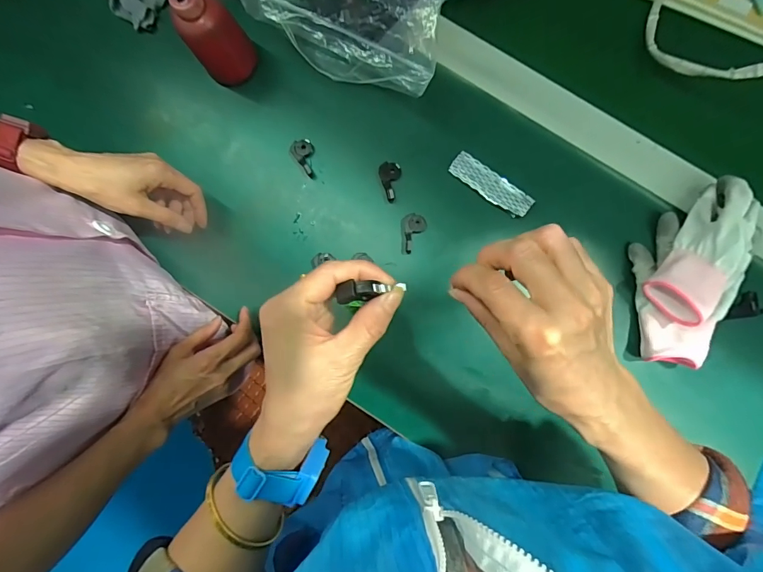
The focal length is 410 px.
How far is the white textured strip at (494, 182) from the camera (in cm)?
47.6
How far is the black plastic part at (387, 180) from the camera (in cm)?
48.7
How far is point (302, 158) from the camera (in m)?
0.489
